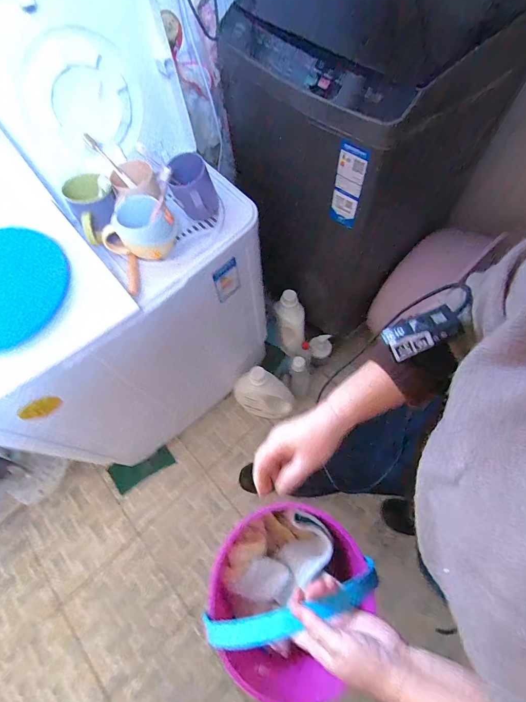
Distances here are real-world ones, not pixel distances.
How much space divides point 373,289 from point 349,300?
0.309 feet

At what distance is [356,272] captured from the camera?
1.14 metres

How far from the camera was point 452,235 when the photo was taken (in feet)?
3.24

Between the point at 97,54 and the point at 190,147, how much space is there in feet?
0.72

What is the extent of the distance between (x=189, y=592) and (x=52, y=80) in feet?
4.21

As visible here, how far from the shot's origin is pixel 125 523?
1.10 meters

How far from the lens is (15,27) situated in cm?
45.8

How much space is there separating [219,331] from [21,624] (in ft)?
3.62

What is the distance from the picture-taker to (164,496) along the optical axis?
1138 mm

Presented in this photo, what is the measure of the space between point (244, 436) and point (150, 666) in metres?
0.70

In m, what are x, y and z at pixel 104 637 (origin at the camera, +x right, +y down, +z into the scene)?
(-0.478, 0.866, 0.968)

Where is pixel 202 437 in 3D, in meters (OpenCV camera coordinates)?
(-0.226, 0.324, 1.207)

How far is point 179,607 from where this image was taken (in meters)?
0.98

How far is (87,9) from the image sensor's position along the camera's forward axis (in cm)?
48.7

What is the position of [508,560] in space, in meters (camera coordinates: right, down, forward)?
(0.141, 0.120, 0.183)

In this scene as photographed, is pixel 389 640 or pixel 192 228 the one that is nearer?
pixel 389 640

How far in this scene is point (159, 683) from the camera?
90.6 cm

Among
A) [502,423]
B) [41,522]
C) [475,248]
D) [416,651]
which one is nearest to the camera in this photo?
[502,423]

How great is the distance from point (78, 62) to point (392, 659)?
2.992ft

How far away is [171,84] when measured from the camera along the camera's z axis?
0.62 metres

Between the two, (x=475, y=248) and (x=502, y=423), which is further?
(x=475, y=248)

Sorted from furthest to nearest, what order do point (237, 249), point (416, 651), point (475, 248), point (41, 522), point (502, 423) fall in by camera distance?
point (41, 522)
point (475, 248)
point (237, 249)
point (416, 651)
point (502, 423)

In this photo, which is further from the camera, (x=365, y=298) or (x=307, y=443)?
(x=365, y=298)
